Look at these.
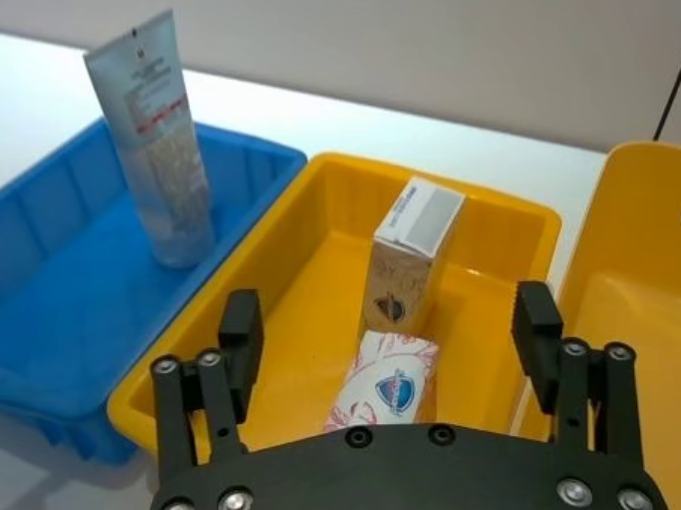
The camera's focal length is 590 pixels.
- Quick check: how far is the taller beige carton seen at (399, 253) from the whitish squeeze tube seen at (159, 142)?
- approx 158 millimeters
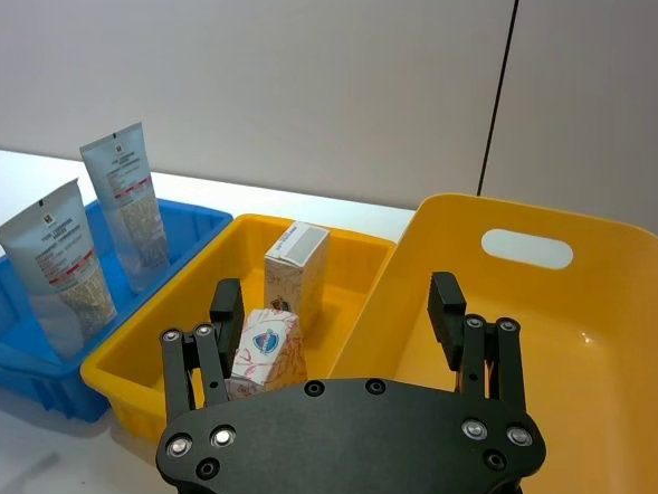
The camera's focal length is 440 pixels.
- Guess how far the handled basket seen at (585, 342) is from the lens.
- It's roughly 423 millimeters from the lens.
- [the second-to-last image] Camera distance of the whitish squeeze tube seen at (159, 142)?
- 353 millimeters or so.
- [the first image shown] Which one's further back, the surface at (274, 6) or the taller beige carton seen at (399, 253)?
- My answer is the surface at (274, 6).
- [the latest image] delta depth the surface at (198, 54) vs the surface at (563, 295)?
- It's 161 millimeters deeper.
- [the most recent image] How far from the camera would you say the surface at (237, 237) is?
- The camera is 478 millimeters from the surface at (237, 237).
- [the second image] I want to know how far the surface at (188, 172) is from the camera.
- Around 718 millimeters.
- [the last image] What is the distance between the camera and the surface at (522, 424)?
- I'd say 110 millimeters.
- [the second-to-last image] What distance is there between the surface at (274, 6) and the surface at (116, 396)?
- It's about 426 millimeters.
